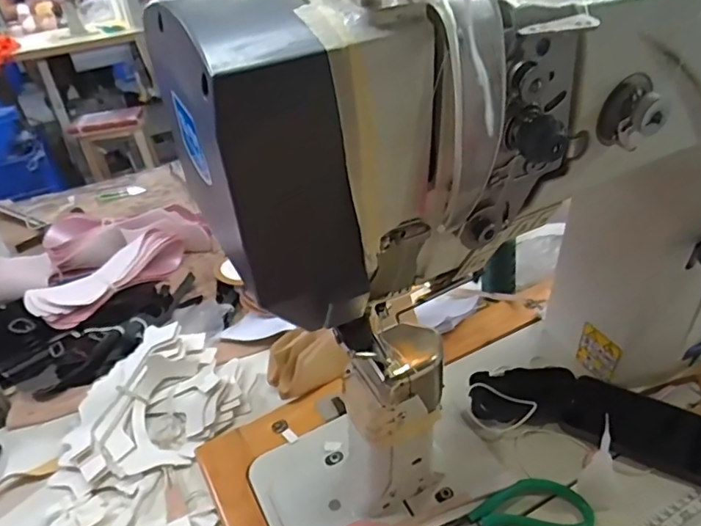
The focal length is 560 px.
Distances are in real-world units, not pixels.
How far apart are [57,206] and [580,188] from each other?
1.093 meters

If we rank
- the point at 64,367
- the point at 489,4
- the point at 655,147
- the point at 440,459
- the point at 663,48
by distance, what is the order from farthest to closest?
1. the point at 64,367
2. the point at 440,459
3. the point at 655,147
4. the point at 663,48
5. the point at 489,4

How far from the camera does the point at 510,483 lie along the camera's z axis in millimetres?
492

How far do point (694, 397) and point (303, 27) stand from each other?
1.789 ft

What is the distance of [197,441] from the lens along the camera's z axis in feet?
1.947

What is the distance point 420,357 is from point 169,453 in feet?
1.068

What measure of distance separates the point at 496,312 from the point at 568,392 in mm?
147

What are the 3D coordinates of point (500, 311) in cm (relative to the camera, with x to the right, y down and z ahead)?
(18.5, 6.0, 66.7)

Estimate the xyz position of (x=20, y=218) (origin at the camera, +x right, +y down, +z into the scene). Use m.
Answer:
(-0.644, -0.084, 1.156)

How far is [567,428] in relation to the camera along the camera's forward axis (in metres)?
0.529

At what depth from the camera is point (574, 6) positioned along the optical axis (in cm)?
25.9

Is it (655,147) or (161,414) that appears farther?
(161,414)

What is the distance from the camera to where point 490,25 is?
0.215m

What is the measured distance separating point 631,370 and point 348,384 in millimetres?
363

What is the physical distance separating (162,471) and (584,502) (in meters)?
0.407

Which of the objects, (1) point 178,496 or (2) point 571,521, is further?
(1) point 178,496

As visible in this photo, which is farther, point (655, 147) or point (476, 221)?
point (655, 147)

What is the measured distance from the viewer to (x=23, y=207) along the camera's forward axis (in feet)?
3.965

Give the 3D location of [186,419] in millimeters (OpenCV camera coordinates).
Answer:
(-178, 173, 620)

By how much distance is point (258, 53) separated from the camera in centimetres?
21.8

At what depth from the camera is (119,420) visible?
1.998 ft

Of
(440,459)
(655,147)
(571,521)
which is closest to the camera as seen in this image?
(655,147)

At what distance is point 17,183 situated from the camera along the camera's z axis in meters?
2.376
